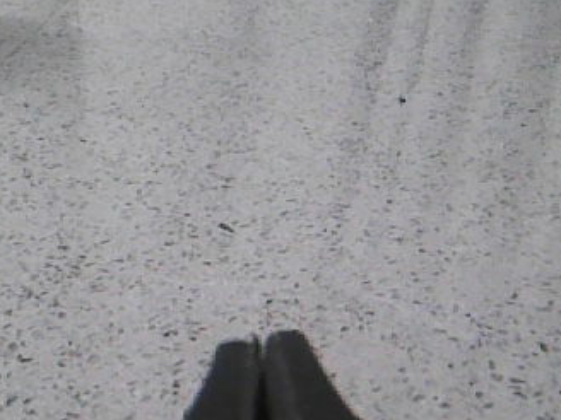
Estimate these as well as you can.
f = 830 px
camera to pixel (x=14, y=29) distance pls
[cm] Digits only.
40.6
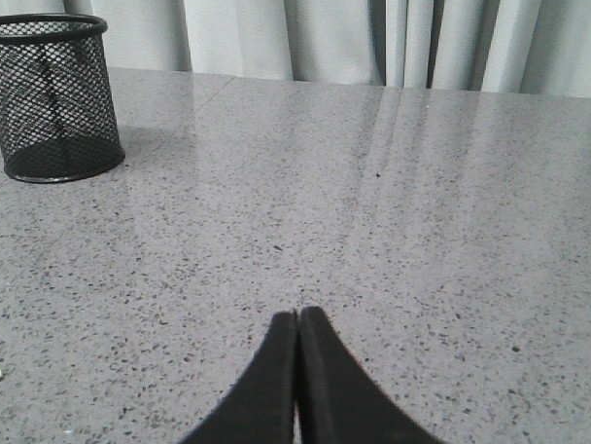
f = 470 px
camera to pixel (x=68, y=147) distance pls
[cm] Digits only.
32.5
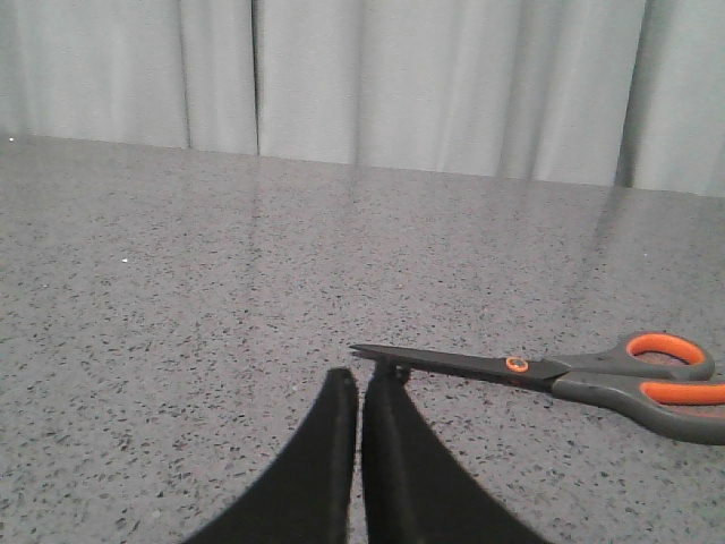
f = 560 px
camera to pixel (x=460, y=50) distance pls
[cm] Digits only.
54.9
